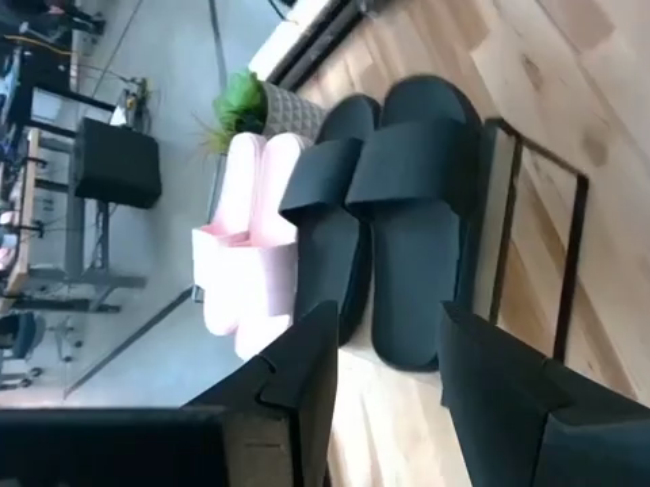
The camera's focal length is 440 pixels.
Question: Q: lateral offset of the black slide at x=332, y=232 from the end effector's fingertips. Use centimeters. Round it.
Answer: Left: 3 cm

Question: How far must you still advance to be level with the black slide at x=332, y=232 in centimeters? Round it.
Answer: Approximately 29 cm

